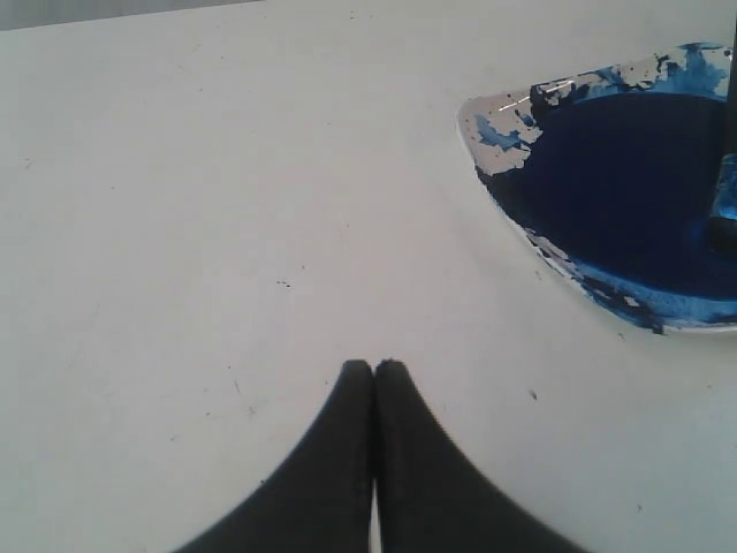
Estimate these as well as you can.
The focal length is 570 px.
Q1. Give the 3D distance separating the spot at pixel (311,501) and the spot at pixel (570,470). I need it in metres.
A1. 0.191 m

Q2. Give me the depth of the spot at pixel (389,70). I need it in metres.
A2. 0.497 m

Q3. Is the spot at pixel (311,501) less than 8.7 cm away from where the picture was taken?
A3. Yes

